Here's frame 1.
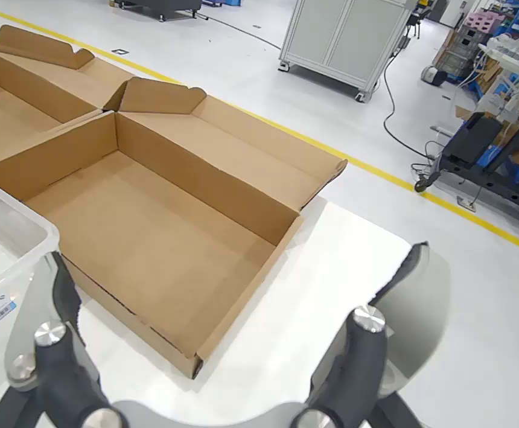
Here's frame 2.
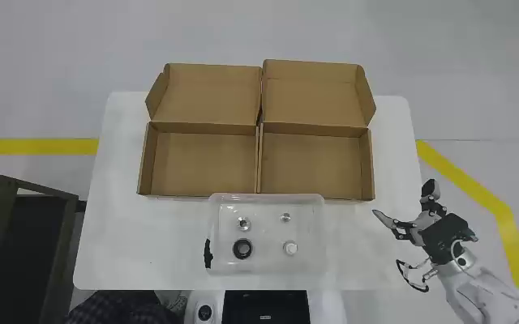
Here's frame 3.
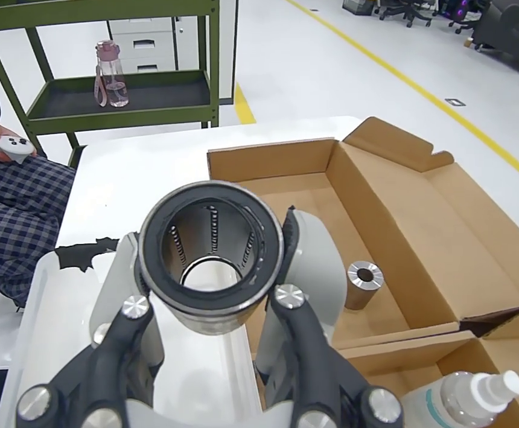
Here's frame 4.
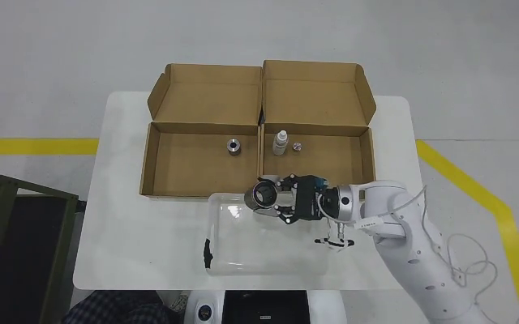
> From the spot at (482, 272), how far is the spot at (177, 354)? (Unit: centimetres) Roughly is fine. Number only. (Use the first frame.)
166
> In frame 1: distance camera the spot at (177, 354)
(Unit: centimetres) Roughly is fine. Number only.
24
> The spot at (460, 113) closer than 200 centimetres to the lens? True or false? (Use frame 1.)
False.
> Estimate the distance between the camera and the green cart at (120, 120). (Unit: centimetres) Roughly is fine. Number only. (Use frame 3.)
94
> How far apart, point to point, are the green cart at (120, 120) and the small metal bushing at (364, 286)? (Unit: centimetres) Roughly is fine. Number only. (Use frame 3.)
94
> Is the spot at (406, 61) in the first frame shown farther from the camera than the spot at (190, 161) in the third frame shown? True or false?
True.
